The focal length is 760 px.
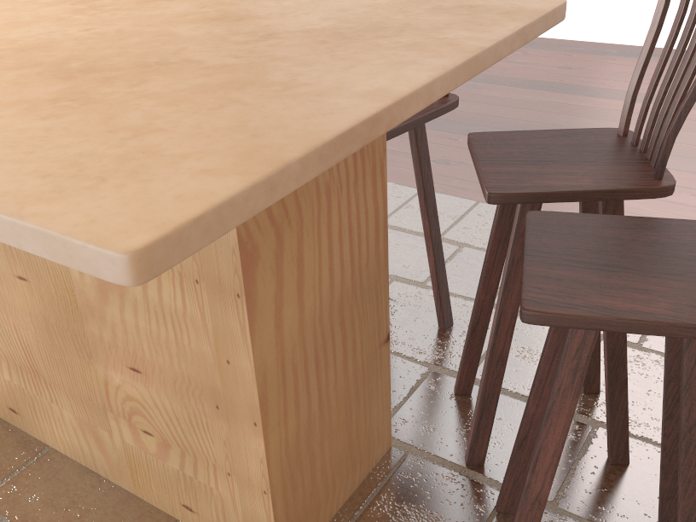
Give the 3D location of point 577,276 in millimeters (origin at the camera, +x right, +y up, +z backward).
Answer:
(414, -29, -1381)

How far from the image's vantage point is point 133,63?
50.1 inches

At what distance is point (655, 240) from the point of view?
1488 mm

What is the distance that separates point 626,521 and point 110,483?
1402 millimetres

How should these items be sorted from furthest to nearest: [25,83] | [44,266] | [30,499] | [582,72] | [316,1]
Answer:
[582,72], [30,499], [44,266], [316,1], [25,83]

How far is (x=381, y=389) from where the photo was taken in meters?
2.07

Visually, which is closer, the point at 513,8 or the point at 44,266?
the point at 513,8

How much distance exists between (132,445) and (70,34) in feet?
3.45

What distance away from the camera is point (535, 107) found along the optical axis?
475cm

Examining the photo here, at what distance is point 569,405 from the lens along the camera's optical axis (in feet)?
4.79

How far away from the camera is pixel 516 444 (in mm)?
1850

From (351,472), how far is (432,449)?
29 centimetres

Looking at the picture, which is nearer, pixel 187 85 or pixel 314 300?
pixel 187 85

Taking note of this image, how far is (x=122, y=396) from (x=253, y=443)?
44 centimetres

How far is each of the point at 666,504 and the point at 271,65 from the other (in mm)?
1415

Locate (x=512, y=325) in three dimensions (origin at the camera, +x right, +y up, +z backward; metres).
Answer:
(0.42, -0.16, -1.95)

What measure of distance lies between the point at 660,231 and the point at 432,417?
1.04 meters

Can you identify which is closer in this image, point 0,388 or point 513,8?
point 513,8

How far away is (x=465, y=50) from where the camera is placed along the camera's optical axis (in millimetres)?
1235

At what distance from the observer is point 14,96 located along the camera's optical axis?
1.14 m

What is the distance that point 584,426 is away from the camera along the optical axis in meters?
2.27

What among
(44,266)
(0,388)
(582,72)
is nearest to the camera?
(44,266)

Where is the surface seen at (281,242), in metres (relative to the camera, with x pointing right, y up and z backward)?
(-0.13, 0.04, -1.49)
